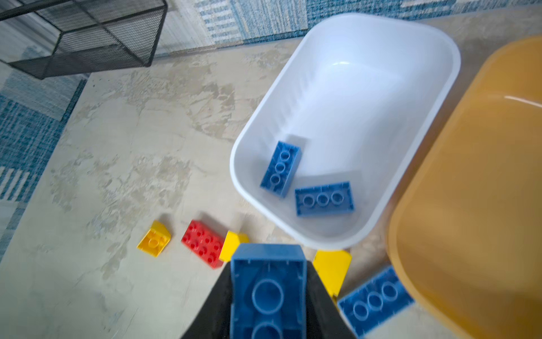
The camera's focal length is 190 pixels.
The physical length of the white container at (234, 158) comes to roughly 24.6cm.
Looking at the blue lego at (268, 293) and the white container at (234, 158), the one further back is the white container.
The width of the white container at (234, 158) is 16.5cm.
